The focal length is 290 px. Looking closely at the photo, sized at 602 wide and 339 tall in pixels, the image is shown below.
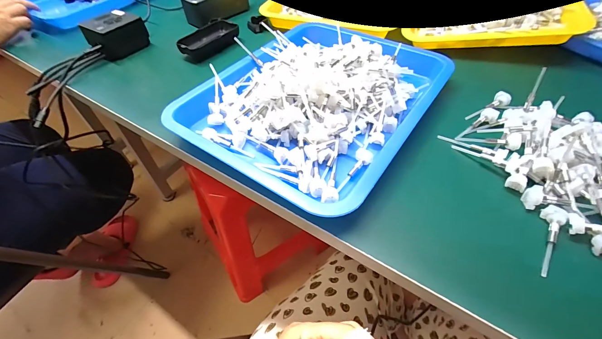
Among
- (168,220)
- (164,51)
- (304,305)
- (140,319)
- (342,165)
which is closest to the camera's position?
(342,165)

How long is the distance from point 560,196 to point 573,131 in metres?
0.089

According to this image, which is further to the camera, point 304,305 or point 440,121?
point 304,305

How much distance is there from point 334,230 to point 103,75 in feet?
1.554

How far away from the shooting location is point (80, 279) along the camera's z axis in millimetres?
1012

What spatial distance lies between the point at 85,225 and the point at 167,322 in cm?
41.6

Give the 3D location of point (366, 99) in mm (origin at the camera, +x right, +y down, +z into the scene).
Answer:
(80, -86, 355)

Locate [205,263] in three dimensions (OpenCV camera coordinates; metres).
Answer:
(-0.336, 0.331, 1.016)

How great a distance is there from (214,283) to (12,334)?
640 millimetres

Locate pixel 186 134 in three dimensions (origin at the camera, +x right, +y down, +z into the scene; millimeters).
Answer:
(-129, -39, 327)

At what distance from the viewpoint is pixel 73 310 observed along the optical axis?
3.140ft

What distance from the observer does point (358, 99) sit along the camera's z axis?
355mm

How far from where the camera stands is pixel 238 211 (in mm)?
677

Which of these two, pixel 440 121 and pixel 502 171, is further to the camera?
pixel 440 121

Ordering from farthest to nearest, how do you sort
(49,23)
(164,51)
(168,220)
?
(168,220)
(49,23)
(164,51)

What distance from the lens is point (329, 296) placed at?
453 mm

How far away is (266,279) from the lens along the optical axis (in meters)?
0.959

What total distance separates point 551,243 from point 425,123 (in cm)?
17.7

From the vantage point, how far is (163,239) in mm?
1110

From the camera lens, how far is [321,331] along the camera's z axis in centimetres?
22.6

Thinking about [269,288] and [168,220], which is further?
[168,220]

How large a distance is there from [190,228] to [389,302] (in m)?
0.865

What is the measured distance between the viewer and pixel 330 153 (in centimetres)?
31.5
